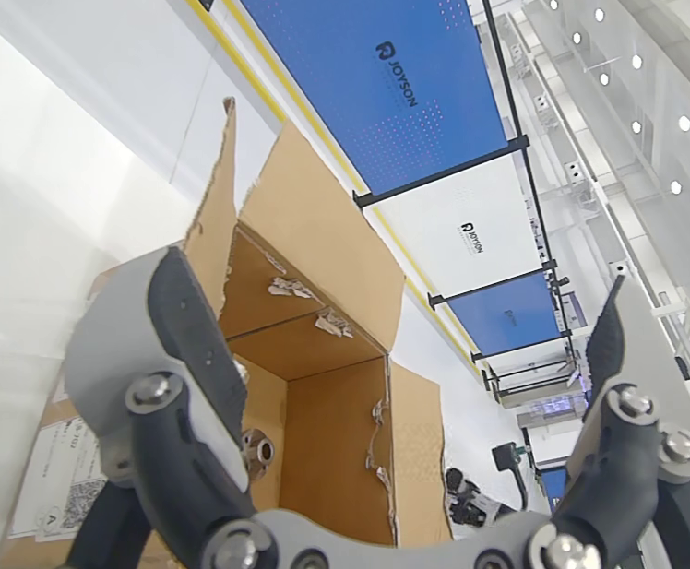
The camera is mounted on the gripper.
1. Which one is less deep in the scene, the spot at pixel (375, 539) or the spot at pixel (629, 175)?
the spot at pixel (375, 539)
2. Taking 4 m as the threshold, is the spot at pixel (479, 102) beyond it from the camera? Return a boolean.
false
3. is the spot at pixel (177, 144) more distant from the lens than the spot at pixel (434, 317)
Return a boolean.
false
4. What's the camera depth reading for the spot at pixel (577, 21)?
6.14 m
5. So how far away from us is the spot at pixel (100, 213) in this picture?
0.46 m
